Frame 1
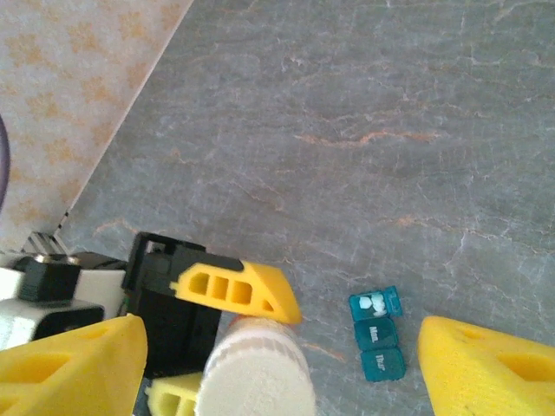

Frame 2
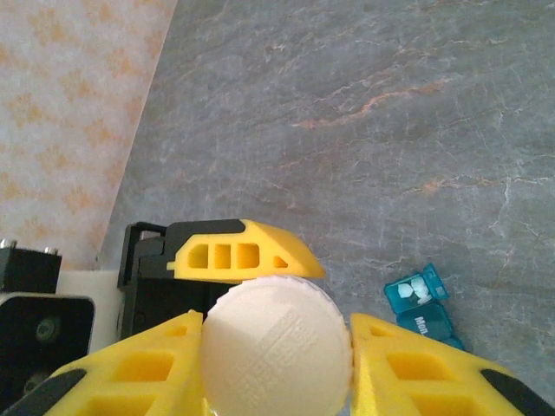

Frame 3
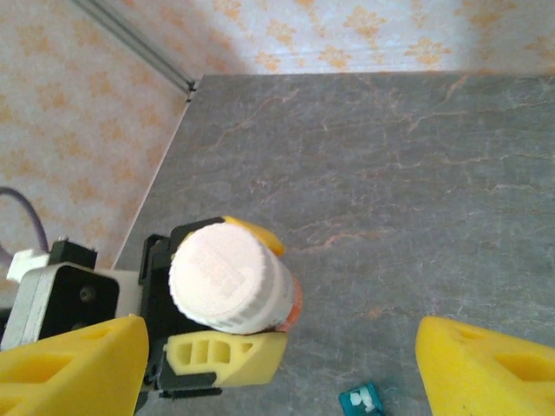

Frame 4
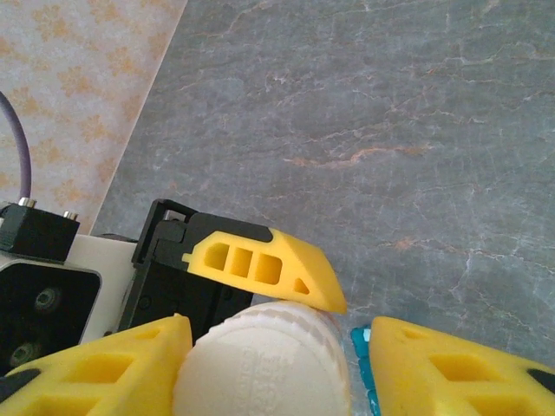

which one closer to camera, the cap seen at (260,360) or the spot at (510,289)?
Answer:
The cap seen at (260,360)
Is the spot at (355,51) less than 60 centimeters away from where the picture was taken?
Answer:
Yes
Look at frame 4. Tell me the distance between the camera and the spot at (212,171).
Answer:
51.6 centimeters
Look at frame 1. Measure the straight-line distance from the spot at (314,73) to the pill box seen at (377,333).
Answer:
34.6 centimeters
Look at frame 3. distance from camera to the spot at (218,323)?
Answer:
13.0 centimeters
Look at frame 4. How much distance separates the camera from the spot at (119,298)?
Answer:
16.0 centimeters
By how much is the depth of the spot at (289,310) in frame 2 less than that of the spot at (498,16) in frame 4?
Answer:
25.4 centimeters
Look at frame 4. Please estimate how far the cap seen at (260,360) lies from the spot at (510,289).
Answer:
29.9 centimeters
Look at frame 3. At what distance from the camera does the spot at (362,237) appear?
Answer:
45.8 centimeters
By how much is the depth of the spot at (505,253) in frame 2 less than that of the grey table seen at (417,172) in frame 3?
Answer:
17.1 centimeters
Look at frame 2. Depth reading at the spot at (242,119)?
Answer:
47.9 centimeters
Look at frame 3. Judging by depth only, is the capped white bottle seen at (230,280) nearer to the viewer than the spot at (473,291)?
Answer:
Yes
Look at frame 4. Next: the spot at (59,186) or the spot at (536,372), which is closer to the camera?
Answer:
The spot at (536,372)
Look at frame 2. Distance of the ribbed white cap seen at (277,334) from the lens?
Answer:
8.1 centimeters
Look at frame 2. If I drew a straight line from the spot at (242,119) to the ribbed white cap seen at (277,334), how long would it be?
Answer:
43.0 centimeters
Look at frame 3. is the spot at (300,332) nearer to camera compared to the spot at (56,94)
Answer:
Yes
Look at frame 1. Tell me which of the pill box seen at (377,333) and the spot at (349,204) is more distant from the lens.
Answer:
The spot at (349,204)
